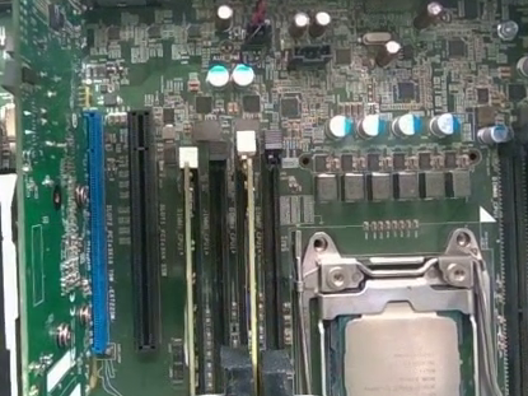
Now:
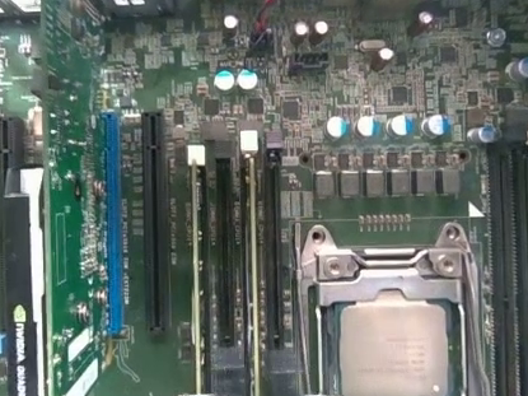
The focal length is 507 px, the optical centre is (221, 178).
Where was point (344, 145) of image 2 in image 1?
[347, 146]
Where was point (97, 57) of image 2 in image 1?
[78, 50]
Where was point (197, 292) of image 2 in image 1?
[191, 307]
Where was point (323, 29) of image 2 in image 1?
[325, 21]
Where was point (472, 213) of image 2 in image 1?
[483, 218]
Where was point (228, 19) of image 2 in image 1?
[222, 9]
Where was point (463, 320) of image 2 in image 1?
[475, 332]
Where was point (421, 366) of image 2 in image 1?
[432, 383]
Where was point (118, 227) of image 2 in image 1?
[103, 236]
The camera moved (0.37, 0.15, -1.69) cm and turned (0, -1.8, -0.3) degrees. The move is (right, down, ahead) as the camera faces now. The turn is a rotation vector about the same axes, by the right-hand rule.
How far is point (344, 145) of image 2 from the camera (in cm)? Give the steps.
In image 1: (347, 146)
Lens distortion: small
Corrected for the turn = (347, 146) rotated by (0, 1.8, 0.3) degrees = (364, 146)
Shift in x = 364 - 344 = 20 px
Pixels from centre = 364 - 221 = 143 px
Depth = (focal length × move right - pixels from centre × move ahead) / shift = (507 × 0.37 - 143 × (-1.69)) / 20 = (187.59 - (-241.67)) / 20 = 429.26 / 20 = 21.5 cm
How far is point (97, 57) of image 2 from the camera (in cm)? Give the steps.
In image 1: (78, 50)
Lens distortion: small
Corrected for the turn = (78, 50) rotated by (0, 1.8, 0.3) degrees = (96, 50)
Shift in y = 50 - 57 = -7 px, too small to triangulate
Depth ≈ 19.6 cm
